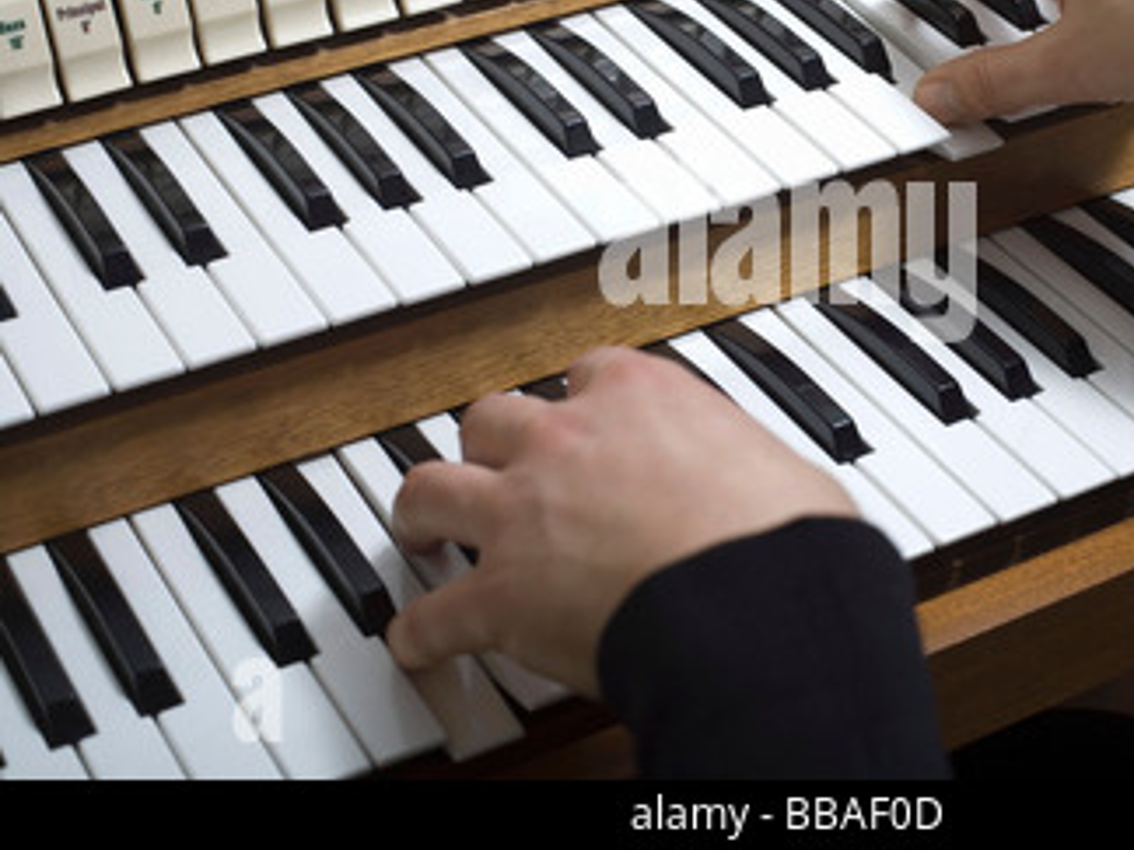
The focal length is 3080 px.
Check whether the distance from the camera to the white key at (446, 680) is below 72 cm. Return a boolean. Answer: false
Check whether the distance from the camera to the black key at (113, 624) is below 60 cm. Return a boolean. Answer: false
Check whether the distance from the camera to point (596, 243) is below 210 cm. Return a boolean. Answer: true
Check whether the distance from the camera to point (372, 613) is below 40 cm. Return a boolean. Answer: false
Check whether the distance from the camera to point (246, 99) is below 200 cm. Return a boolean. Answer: true
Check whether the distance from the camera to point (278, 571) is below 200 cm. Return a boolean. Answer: true
